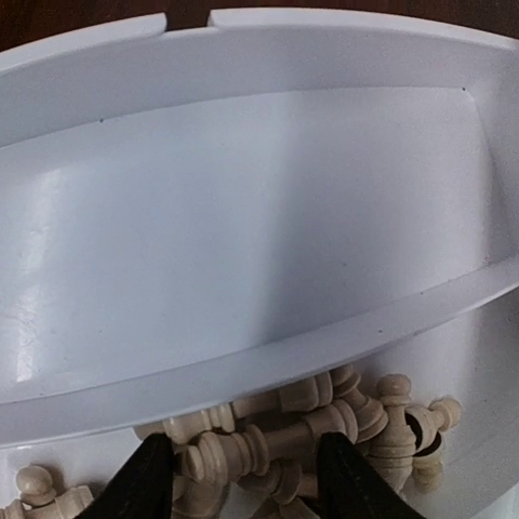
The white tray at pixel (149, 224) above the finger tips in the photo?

yes

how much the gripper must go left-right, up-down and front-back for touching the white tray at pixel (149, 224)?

left by 2.7 centimeters; up by 5.5 centimeters; forward by 3.4 centimeters

